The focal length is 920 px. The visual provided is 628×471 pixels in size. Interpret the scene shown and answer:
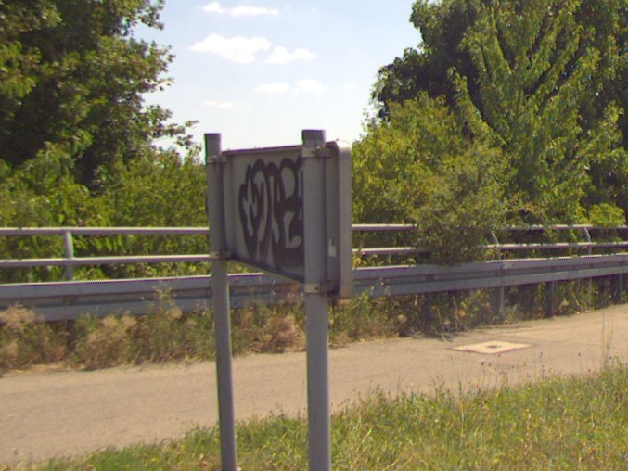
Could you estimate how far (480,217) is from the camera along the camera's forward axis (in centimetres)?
1041

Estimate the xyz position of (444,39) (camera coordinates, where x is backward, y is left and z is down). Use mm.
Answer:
(-16331, -2375, -3403)

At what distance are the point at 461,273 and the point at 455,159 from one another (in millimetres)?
1883

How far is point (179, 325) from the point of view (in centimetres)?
856

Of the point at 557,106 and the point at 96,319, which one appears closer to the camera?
the point at 96,319

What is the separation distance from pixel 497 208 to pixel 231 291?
472cm

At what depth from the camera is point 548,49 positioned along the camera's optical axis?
13.1 metres

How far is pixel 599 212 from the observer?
45.0 ft

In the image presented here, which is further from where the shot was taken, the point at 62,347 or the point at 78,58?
the point at 78,58

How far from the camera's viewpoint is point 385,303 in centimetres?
998

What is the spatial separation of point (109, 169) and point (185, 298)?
2.92 m

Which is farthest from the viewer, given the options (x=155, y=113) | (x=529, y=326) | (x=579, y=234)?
(x=579, y=234)

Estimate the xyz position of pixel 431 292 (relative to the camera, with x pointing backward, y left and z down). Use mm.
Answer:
(-10345, -1347, 626)

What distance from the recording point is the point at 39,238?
28.0 feet

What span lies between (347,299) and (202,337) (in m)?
1.66

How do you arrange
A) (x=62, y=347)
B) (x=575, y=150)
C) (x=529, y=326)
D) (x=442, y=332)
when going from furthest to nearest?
(x=575, y=150)
(x=529, y=326)
(x=442, y=332)
(x=62, y=347)

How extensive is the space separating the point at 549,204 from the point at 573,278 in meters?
1.36

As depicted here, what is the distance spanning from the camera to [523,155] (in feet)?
40.5

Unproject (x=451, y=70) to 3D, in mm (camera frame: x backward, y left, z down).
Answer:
(-16038, -2439, -2811)

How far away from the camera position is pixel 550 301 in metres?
12.2

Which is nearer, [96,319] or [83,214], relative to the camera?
[96,319]

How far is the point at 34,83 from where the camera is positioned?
10.3m

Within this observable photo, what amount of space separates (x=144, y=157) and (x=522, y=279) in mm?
4715
